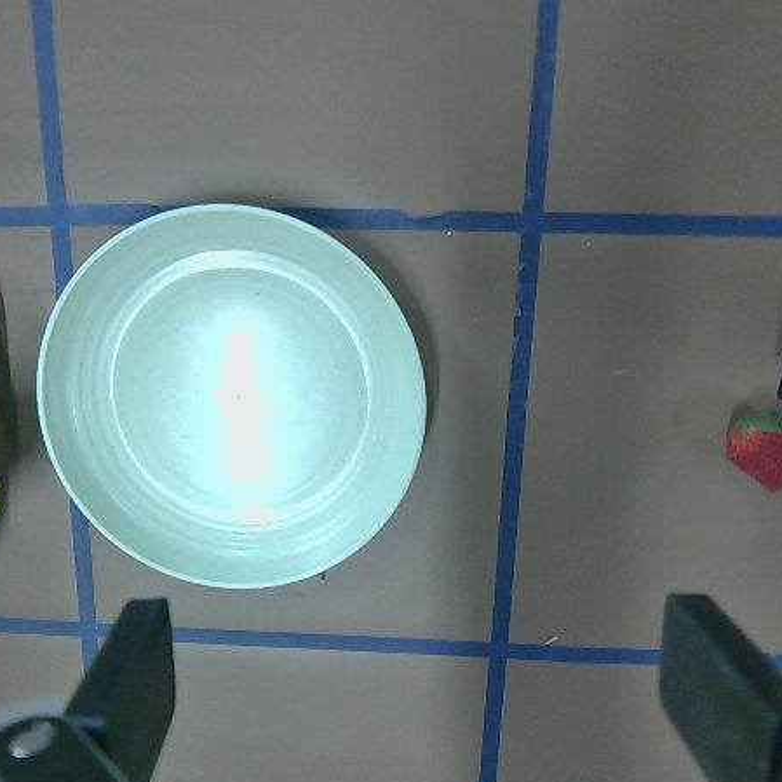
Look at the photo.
Shooting from very close at one fixed distance, which of the small red strawberry at (758, 444) or the plate at (232, 378) would need fewer photos stitched together to cover all of it?
The small red strawberry.
Suppose someone pokes the plate at (232, 378) so it slides left in the picture; does it go away from the centre or toward the centre of the frame?
Away from the centre.
